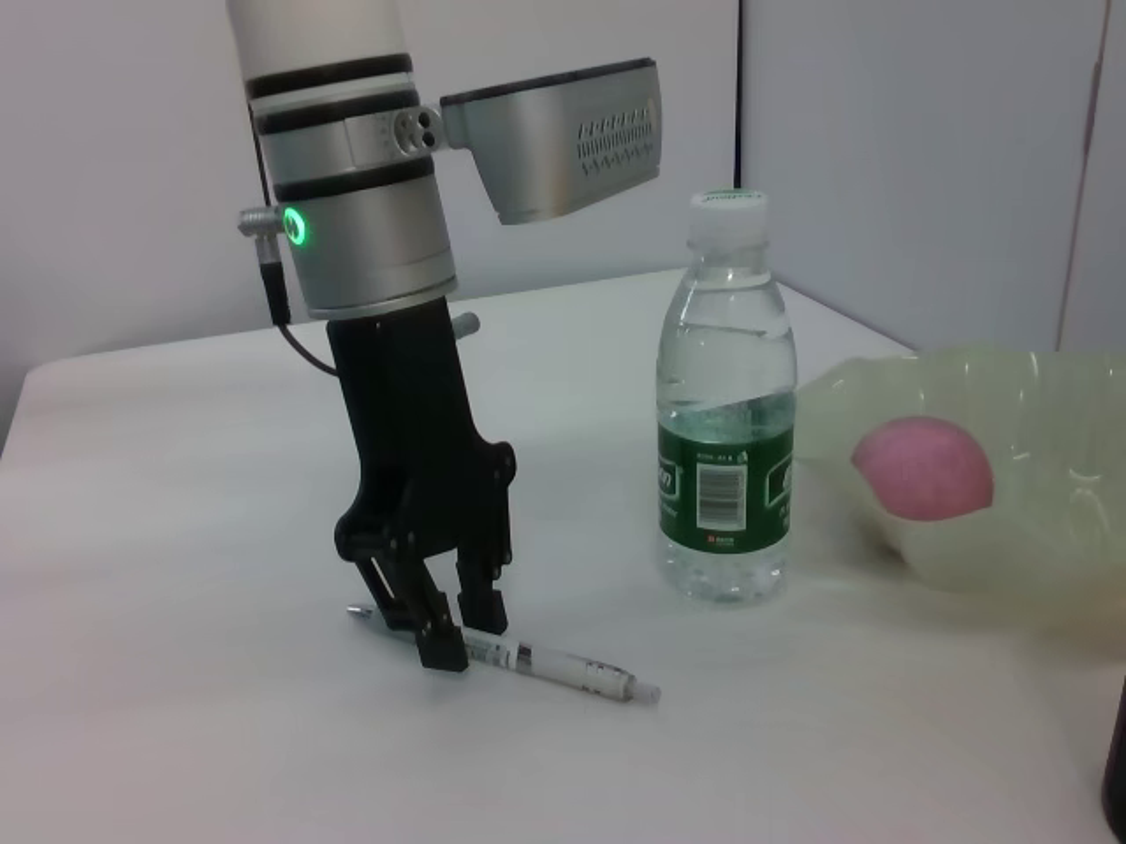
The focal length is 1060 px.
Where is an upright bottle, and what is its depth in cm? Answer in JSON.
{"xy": [725, 403], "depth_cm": 43.9}
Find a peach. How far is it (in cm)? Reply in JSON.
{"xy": [922, 470], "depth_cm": 48.6}
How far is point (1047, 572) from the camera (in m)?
0.441
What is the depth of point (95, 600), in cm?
51.0
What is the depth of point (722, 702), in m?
0.424
